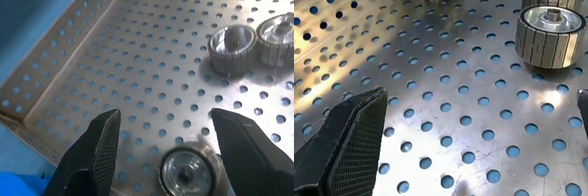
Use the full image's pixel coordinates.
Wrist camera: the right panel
How much is the width of the metal rollers at (550, 35)? Round it. Reply in plain English.
I'd say 3 cm.

Tell me how far into the scene the metal rollers at (550, 35) sits, measured from the camera. Round it. Reply in plain English.
Depth: 15 cm.

